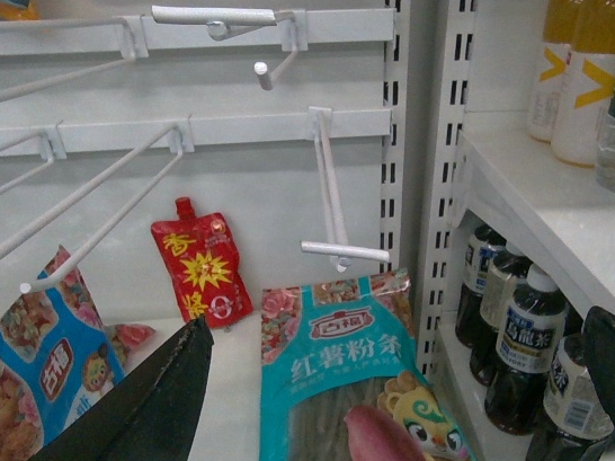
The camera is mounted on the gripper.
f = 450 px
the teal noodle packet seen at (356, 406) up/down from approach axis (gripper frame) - 29 centimeters down
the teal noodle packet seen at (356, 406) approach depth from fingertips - 22 centimeters
